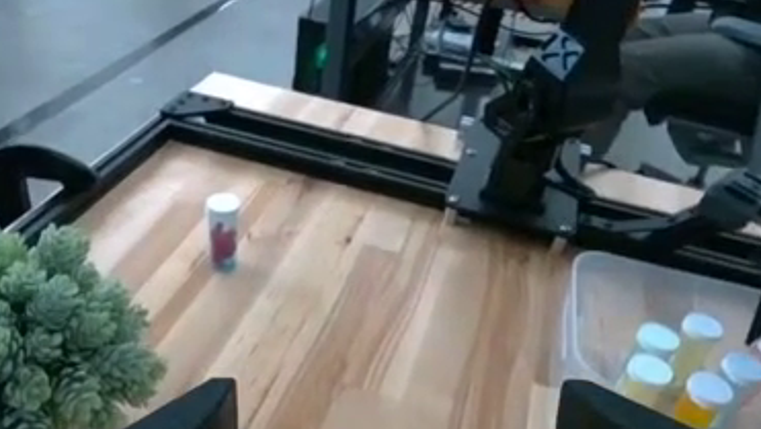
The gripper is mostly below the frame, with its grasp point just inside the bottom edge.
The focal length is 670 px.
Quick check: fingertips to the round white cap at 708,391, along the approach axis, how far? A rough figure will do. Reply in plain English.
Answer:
The axial distance from the jaws to the round white cap at 708,391 is 27 centimetres.
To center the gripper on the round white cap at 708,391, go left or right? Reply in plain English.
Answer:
In the photo, the round white cap at 708,391 is found to the right of the gripper.
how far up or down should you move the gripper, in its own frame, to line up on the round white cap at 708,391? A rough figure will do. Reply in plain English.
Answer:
The TCP, moving up or down in the gripper's own frame to center on the round white cap at 708,391, needs to go 14 centimetres down.
